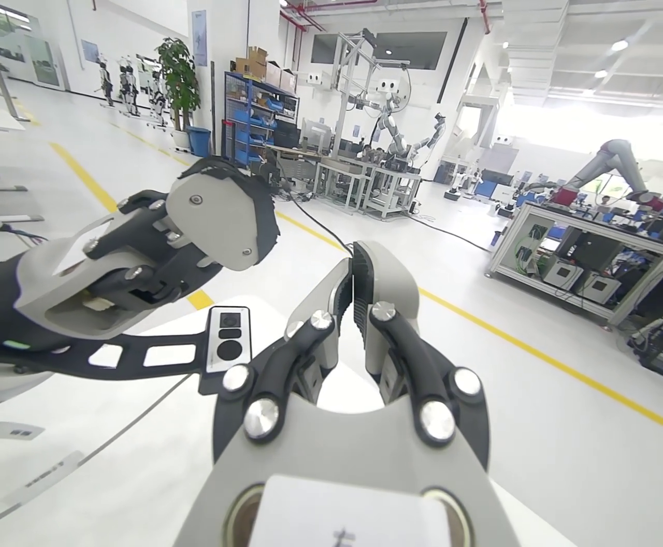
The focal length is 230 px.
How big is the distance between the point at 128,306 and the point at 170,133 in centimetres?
684.1

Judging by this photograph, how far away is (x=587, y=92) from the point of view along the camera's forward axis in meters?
5.119

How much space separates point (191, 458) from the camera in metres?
0.295

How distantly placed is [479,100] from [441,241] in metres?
4.524

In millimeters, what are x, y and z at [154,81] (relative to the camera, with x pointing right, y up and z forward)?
(-4256, 3757, 4967)

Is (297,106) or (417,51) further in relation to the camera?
(417,51)

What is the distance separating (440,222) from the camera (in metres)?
4.585

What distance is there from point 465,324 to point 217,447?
7.075 feet

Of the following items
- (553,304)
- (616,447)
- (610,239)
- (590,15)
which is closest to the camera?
(616,447)

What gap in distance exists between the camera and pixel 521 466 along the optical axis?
1047mm

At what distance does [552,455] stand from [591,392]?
788 mm

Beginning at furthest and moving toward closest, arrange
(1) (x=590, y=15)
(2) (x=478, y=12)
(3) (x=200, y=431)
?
1. (2) (x=478, y=12)
2. (1) (x=590, y=15)
3. (3) (x=200, y=431)

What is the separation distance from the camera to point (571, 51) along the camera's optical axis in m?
4.819

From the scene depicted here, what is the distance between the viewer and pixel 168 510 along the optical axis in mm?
251

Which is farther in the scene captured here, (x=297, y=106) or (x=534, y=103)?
(x=534, y=103)

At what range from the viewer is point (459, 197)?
636.7 centimetres

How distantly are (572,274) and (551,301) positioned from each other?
369 millimetres

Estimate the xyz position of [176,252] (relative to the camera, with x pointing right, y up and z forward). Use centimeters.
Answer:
(-9.1, 0.2, 11.9)

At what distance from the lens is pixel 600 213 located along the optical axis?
2362mm

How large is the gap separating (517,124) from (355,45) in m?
4.940

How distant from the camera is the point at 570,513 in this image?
930 millimetres

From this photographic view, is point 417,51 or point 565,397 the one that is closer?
point 565,397

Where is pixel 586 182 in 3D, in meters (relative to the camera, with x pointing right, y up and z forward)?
(2.559, 0.797, 2.510)
